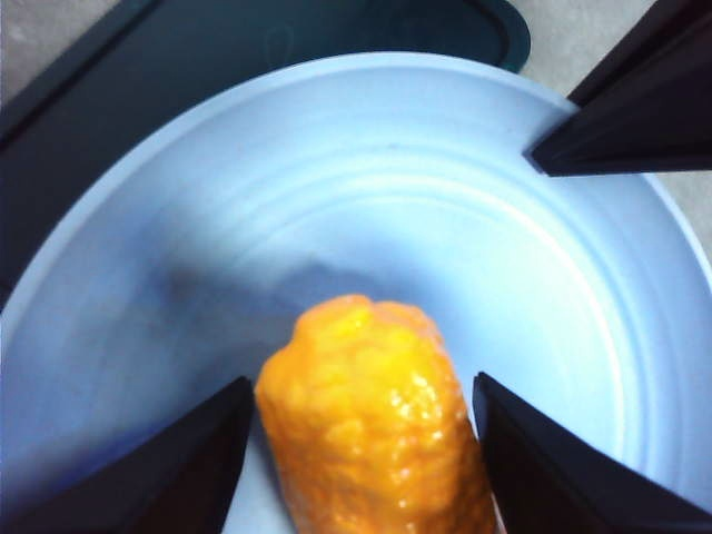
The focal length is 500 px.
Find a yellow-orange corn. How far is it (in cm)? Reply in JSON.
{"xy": [373, 428], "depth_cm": 10.0}
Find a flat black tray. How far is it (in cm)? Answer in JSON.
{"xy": [223, 56], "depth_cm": 24.1}
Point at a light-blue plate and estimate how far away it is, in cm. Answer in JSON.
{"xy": [445, 200], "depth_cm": 14.9}
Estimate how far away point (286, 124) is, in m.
0.122
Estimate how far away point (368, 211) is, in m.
0.146
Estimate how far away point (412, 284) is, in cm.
15.1
